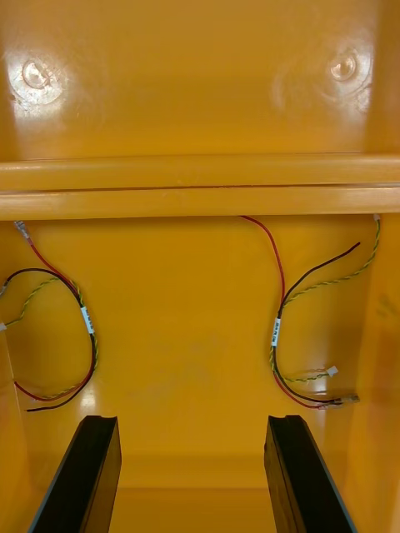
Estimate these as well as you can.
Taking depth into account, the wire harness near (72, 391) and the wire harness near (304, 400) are 20.5 cm apart.
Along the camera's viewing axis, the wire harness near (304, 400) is 29.0 cm out.
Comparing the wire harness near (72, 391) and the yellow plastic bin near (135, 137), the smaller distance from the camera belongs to the yellow plastic bin.
